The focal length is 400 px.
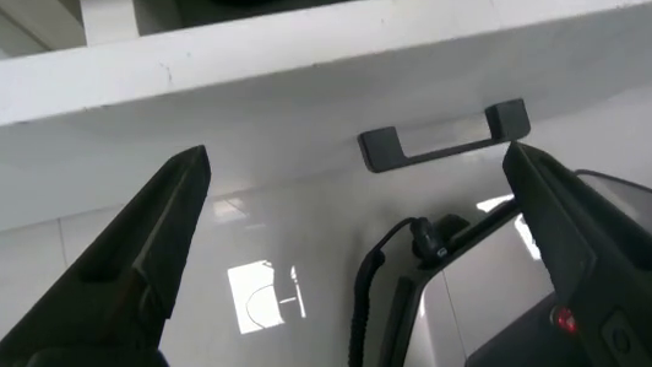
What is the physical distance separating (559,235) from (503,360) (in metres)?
0.37

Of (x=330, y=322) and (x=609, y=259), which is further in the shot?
(x=330, y=322)

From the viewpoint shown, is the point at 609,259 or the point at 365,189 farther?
the point at 365,189

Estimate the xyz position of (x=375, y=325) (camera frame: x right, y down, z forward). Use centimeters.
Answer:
(6.5, 18.8, 53.2)

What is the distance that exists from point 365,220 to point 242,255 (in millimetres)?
205

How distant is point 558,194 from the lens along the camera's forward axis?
0.325ft

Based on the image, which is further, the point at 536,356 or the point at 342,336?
the point at 342,336

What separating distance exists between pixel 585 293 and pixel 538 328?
393 mm

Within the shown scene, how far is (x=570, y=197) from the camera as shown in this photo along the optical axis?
0.10 m

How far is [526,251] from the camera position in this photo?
1.432ft

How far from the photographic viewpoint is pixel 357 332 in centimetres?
51.4

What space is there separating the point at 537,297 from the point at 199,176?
1.418 feet

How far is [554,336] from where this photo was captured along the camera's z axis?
41.5cm

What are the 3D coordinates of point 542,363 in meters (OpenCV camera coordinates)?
(0.221, 0.184, 0.407)

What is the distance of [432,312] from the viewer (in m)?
0.41

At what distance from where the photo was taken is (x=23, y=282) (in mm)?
606

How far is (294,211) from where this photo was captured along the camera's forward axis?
65.3cm

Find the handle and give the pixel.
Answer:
[384,150]
